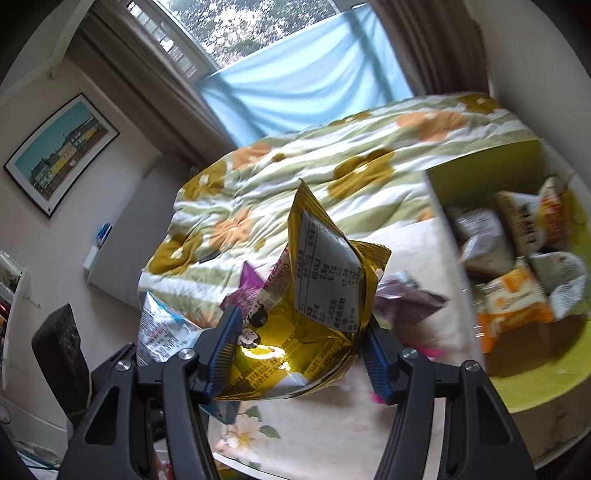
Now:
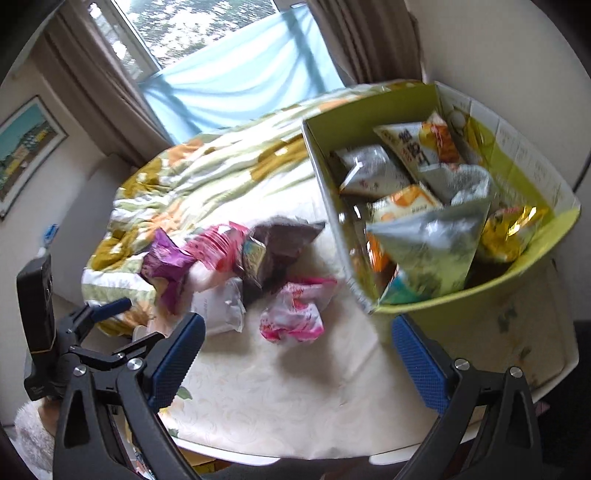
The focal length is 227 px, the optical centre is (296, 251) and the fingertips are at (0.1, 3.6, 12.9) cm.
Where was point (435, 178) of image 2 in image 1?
[542, 264]
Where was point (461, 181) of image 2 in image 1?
[563, 273]
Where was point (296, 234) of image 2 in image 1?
[419, 309]
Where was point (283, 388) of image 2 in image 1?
[377, 438]
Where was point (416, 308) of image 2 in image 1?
[523, 408]
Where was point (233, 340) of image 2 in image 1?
[334, 393]
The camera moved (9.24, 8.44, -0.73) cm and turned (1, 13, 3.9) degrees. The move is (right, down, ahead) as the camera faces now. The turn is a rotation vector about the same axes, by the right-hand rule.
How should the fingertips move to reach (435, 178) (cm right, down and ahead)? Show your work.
Match in image 1: (542, 264)
Lens distortion: too large to triangulate
Depth by eye ≈ 23.9 cm
Right of the camera ≈ 17.8 cm
Down from the camera ≈ -9.4 cm
Offset = (right, down, depth) - fingertips = (17.8, -9.4, 23.9) - (0.1, 3.6, 12.9) = (17.7, -13.0, 11.0) cm
Between the fingers? no
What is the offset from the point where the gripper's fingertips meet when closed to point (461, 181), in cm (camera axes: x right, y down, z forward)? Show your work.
Match in image 1: (563, 273)
Lens distortion: too large to triangulate
Depth by eye ≈ 21.0 cm
Right of the camera ≈ 19.9 cm
Down from the camera ≈ -8.4 cm
Offset = (right, down, depth) - fingertips = (19.9, -8.4, 21.0) - (0.1, 3.6, 12.9) = (19.8, -12.0, 8.1) cm
Between the fingers? no
